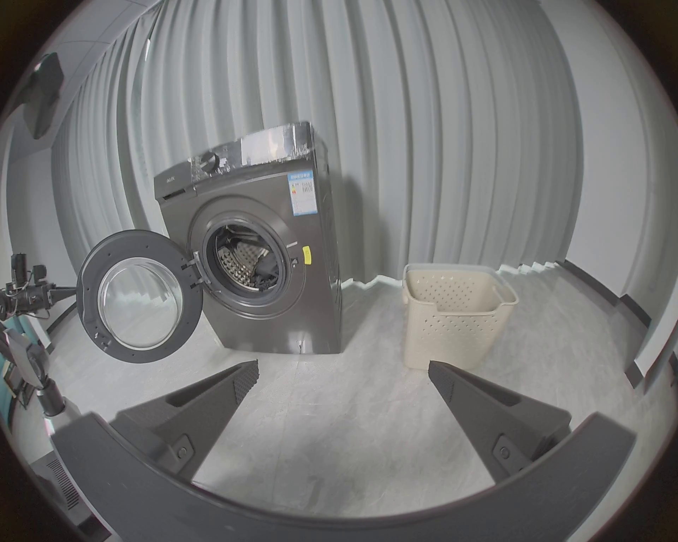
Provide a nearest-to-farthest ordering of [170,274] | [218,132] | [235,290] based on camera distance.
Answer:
[170,274], [235,290], [218,132]

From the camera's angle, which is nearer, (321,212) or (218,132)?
(321,212)

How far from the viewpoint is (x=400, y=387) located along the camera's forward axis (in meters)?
0.594

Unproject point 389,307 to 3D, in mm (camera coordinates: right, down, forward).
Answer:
(285, 211, 1022)

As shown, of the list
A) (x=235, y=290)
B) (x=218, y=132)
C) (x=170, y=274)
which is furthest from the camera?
(x=218, y=132)

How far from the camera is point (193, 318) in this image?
1.864ft

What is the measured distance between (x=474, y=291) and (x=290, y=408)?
871mm

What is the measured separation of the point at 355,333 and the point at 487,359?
627 mm

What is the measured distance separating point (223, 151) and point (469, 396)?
64.3 cm

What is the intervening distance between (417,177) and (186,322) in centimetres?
131.6

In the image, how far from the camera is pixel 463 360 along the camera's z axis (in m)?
0.567

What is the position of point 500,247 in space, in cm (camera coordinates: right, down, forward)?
(118.2, -17.4, 107.6)

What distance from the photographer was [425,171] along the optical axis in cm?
91.0

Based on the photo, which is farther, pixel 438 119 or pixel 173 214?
pixel 438 119

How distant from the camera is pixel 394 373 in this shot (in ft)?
2.141

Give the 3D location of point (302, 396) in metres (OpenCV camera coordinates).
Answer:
(-0.142, 0.476, 0.603)

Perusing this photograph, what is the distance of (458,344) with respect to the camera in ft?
1.772

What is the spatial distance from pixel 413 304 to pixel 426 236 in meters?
0.722

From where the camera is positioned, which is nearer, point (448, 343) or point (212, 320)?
point (448, 343)

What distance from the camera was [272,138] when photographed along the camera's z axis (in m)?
0.391

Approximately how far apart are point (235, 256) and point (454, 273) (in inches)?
40.41

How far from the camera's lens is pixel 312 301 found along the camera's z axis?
0.622 m

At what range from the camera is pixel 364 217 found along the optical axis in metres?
1.028
